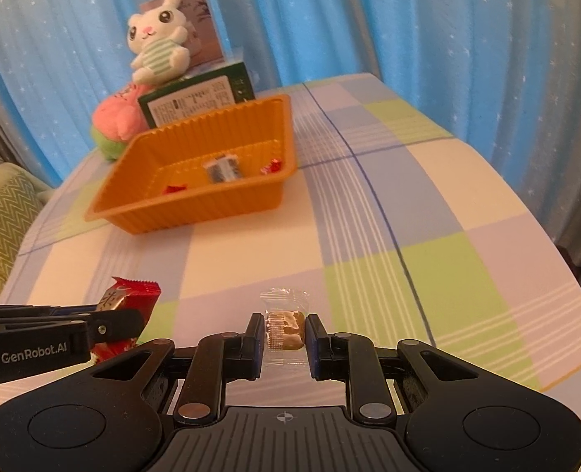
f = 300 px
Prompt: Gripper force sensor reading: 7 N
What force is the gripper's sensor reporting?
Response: 7 N

Prompt: Estimate how far from the lens the white bunny at [156, 44] is.
Response: 43.9 cm

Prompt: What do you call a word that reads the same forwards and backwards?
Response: A palindrome

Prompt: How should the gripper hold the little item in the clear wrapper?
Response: Pinch it gently so that the wrapper doesn't tear and the contents aren't crushed.

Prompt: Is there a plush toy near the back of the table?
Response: Yes, there is a plush toy near the back of the table.

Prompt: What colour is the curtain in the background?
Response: The curtain is blue.

